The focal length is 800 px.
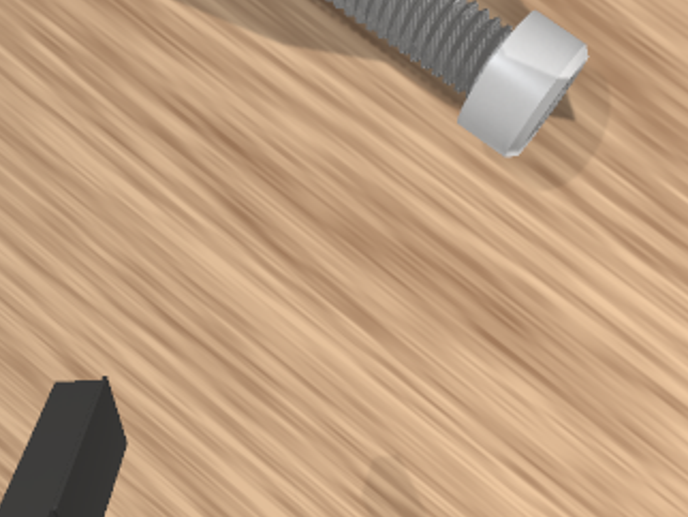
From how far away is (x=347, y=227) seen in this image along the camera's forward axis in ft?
0.565

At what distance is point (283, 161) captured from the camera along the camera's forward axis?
0.571ft

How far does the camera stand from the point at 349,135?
169 millimetres

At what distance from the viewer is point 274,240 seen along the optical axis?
0.178m

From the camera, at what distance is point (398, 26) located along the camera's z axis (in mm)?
144

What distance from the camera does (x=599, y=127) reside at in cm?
15.3

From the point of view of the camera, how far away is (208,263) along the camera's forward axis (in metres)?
0.184

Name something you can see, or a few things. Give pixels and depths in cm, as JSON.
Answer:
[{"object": "bolt", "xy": [419, 13], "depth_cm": 14.2}]

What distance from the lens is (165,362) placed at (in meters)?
0.192
